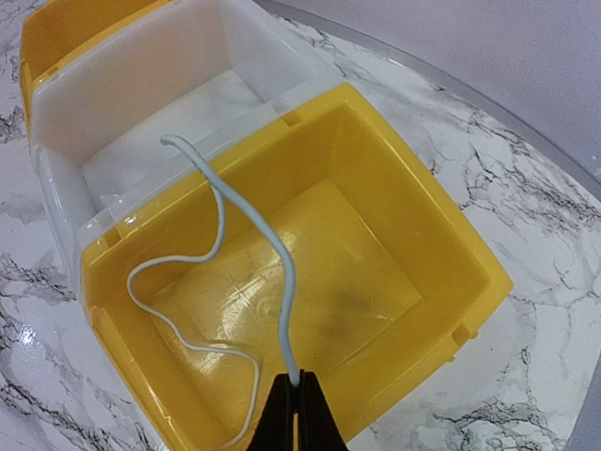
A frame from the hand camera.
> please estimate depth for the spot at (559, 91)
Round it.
About 8 inches
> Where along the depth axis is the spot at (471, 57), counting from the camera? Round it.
About 9 inches
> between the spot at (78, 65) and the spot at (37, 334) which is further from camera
The spot at (37, 334)
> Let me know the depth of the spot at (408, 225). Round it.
About 6 inches
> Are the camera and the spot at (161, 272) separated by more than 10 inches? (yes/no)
No
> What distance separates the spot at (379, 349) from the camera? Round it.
About 6 inches
